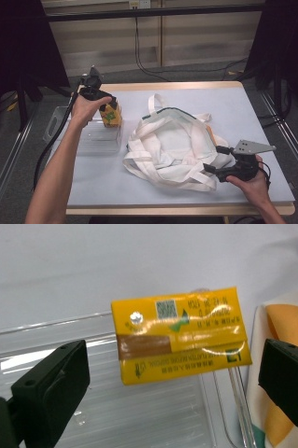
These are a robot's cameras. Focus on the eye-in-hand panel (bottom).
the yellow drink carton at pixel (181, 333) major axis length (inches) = 3
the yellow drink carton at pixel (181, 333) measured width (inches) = 2
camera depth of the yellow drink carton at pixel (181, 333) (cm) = 11
